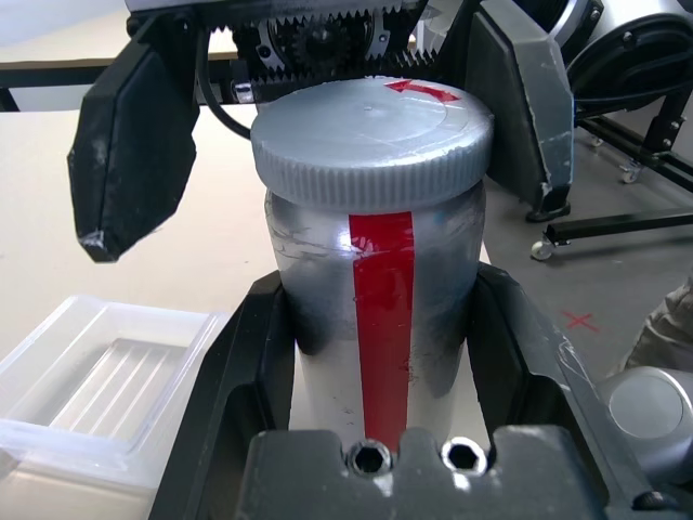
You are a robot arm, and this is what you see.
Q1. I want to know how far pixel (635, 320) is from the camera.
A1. Around 1154 mm.

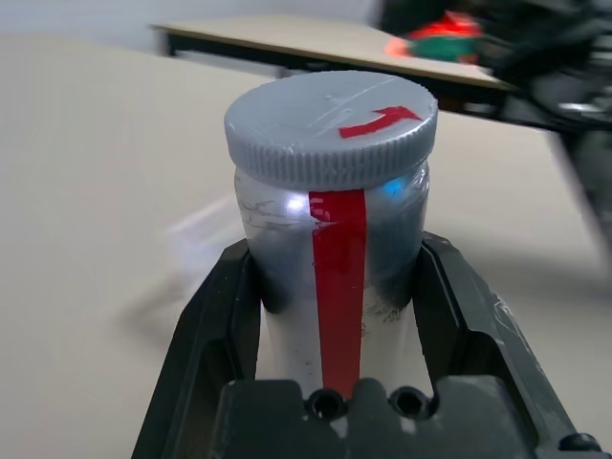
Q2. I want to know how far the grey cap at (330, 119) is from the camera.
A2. Around 81 mm.

